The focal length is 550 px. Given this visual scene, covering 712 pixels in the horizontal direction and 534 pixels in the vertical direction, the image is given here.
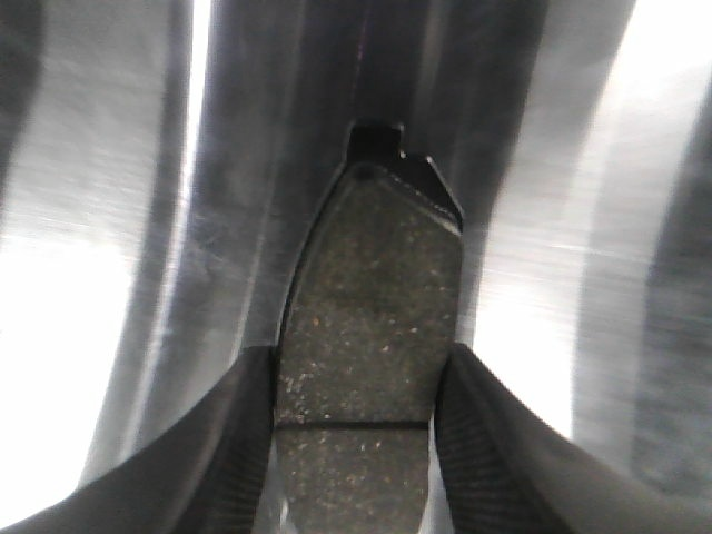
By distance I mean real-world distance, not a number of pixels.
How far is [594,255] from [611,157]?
0.03 meters

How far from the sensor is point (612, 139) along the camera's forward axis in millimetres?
168

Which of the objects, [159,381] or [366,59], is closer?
[366,59]

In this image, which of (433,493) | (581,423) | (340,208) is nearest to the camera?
(340,208)

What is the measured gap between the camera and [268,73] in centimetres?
16.3

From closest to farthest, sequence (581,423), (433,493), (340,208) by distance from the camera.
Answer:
1. (340,208)
2. (433,493)
3. (581,423)

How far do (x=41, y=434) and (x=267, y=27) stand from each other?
0.16 m

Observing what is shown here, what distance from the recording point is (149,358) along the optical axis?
193 millimetres

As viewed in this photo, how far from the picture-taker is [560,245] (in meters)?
0.18

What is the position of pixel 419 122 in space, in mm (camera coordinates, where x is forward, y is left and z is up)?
(165, -20, 38)

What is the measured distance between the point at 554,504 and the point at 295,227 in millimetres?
128

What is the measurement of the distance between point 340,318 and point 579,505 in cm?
5.6

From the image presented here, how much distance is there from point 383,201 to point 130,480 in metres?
0.06

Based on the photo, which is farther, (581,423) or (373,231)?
(581,423)

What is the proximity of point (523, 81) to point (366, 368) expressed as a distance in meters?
0.10

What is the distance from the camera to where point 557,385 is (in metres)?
0.19

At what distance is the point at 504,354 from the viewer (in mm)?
188

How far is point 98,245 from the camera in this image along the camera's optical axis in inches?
7.11

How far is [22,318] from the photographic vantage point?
0.623ft

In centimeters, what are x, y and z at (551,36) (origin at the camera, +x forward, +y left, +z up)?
(16.1, -5.7, 6.2)

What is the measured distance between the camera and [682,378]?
18.3cm

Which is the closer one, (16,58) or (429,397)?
(429,397)

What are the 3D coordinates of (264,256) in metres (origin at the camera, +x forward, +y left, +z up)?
(0.180, 0.030, -0.003)
